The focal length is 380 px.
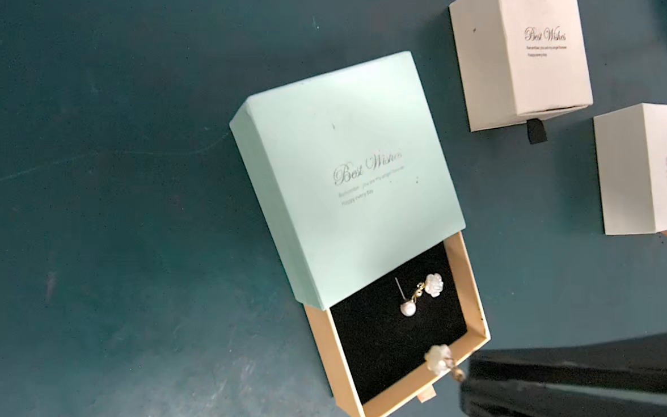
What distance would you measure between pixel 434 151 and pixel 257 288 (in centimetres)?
10.9

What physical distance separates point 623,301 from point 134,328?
1.201 feet

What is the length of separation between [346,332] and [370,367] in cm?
2.3

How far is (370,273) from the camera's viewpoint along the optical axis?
0.556 ft

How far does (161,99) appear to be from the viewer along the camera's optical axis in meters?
0.174

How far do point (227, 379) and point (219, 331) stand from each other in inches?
0.85

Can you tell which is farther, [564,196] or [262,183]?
[564,196]

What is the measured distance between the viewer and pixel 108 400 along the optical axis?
15.2 cm

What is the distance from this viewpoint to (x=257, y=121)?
0.504 ft

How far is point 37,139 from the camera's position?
0.151m

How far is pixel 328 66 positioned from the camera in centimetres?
21.4

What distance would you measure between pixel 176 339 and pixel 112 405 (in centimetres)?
3.4

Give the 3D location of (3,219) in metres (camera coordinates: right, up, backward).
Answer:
(-0.126, -0.004, -0.144)

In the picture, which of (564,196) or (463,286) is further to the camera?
(564,196)

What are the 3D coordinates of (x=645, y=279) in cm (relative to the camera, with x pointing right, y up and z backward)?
(27.7, -6.0, -33.6)

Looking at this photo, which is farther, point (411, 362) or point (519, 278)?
point (519, 278)

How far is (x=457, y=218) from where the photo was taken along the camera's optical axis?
7.75 inches

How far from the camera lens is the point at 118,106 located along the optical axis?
16.6 cm

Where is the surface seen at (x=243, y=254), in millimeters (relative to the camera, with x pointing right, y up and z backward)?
(-43, -21, -182)

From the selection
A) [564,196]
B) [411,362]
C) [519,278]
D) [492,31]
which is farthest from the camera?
[564,196]

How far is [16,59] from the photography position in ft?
0.498

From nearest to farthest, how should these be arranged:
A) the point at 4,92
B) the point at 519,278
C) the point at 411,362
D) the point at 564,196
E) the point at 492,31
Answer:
the point at 4,92 < the point at 411,362 < the point at 492,31 < the point at 519,278 < the point at 564,196

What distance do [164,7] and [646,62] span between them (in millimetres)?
413
